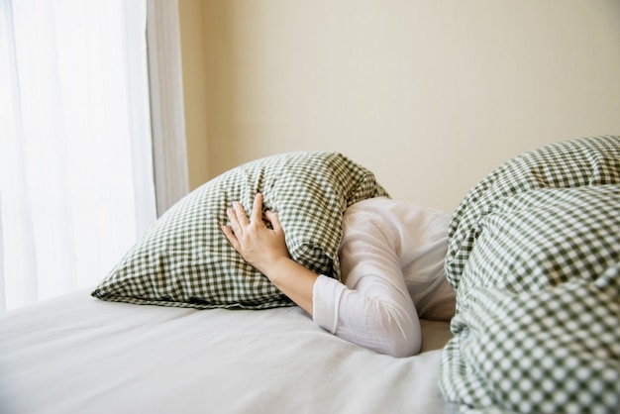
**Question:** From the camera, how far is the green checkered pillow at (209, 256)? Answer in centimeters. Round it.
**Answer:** 135 cm

